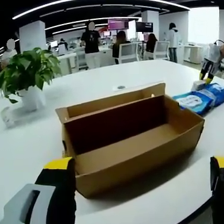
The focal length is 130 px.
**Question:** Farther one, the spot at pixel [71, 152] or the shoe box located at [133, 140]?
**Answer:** The shoe box located at [133, 140] is the farther one.

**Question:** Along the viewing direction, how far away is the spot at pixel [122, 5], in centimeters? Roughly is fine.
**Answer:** Approximately 413 centimeters.

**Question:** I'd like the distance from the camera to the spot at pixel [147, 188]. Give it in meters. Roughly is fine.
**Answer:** Roughly 0.21 meters from the viewpoint.

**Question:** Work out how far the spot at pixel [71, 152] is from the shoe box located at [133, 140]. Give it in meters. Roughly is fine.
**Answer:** Straight line: 0.16 meters.

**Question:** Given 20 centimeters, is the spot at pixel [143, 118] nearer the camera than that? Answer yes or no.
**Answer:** no

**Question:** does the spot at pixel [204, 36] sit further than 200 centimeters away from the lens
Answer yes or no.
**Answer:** yes

